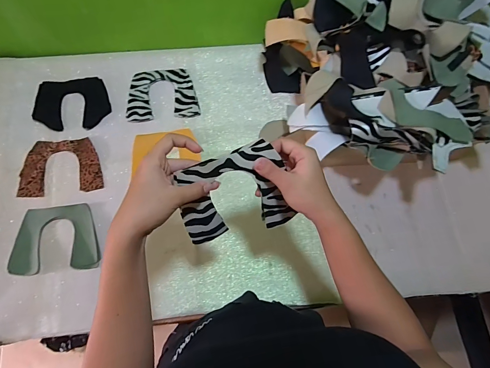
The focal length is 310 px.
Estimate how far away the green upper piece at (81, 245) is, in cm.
59.5
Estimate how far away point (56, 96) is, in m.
0.69
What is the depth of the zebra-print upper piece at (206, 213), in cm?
39.6
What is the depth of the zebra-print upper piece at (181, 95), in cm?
69.8
